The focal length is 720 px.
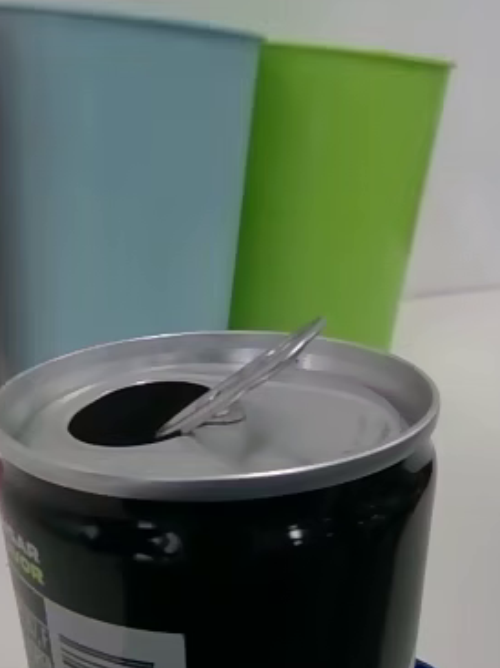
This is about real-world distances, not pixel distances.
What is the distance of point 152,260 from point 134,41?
106 millimetres

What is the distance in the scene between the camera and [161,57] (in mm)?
363

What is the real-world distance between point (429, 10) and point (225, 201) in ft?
1.183

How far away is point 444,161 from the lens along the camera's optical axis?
738 millimetres

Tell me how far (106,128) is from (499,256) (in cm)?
58.4

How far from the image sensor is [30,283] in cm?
40.4

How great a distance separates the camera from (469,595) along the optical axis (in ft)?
1.009

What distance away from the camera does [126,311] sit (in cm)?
40.4

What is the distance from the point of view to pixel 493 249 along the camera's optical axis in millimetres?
825

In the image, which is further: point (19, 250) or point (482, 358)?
point (482, 358)

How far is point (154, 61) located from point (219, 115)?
0.047 m

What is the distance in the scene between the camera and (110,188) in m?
0.381

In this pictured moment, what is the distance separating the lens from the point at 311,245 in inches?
19.63

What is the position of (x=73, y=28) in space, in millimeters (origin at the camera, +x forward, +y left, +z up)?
(353, 82, 141)

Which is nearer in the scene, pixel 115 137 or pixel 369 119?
pixel 115 137

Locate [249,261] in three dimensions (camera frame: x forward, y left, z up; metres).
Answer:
(0.512, 0.001, 0.049)

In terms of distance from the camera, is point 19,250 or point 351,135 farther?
point 351,135

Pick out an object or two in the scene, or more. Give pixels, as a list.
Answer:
- aluminum can [216, 612]
